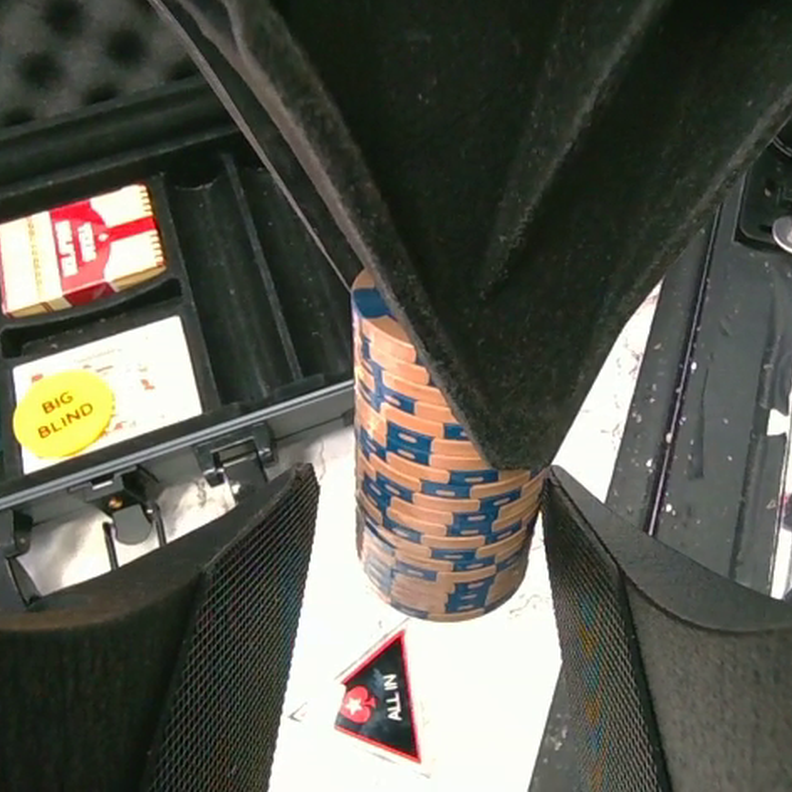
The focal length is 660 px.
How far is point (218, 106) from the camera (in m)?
0.396
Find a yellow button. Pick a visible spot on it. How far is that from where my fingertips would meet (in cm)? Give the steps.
Where the fingertips would meet: pixel (427, 481), depth ~ 14.9 cm
Yellow button: pixel (66, 410), depth ~ 33.6 cm
Forward = object depth - fingertip depth = 33.6 - 14.9 = 18.7 cm
Right of the fingertips ~ -19.4 cm
Down from the fingertips ~ -1.2 cm
Distance = sqrt(forward**2 + right**2 + down**2) = sqrt(18.7**2 + (-19.4)**2 + (-1.2)**2) = 27.0 cm
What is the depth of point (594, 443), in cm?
36.2
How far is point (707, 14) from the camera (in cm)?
7.1
